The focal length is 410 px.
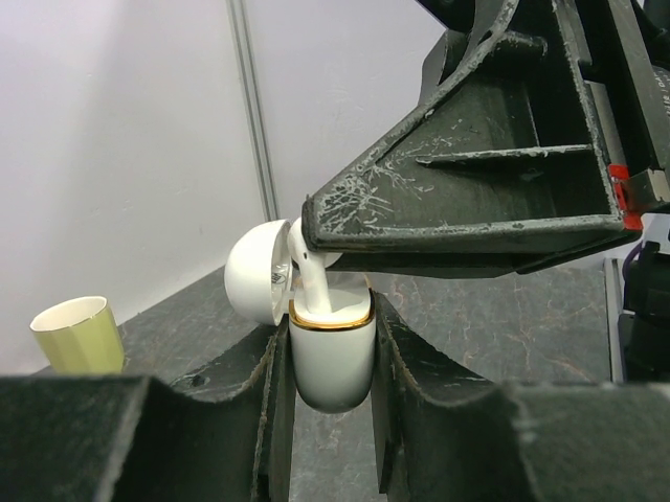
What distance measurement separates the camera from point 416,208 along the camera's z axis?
0.346 feet

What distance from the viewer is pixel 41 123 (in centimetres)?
59.0

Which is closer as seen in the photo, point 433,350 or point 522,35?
point 433,350

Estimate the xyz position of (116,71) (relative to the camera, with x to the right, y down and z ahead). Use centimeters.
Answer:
(-37.3, -30.2, 67.5)

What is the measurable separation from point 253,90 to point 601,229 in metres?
0.938

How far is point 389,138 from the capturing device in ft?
0.353

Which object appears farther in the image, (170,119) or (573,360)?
(170,119)

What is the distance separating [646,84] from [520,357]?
0.447m

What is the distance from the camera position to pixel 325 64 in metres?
0.831

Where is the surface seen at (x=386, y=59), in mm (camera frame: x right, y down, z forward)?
(86, -365, 768)

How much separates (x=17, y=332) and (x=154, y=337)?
0.185 metres

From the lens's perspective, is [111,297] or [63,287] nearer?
[63,287]

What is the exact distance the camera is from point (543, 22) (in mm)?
124

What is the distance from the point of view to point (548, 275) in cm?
69.0

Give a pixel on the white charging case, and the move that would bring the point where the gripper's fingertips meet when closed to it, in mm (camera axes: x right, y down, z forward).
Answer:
[333,361], offset (0, 10, -43)

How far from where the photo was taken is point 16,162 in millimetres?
568

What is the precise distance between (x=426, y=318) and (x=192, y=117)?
1.965 ft

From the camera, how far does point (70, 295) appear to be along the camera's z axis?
646 mm
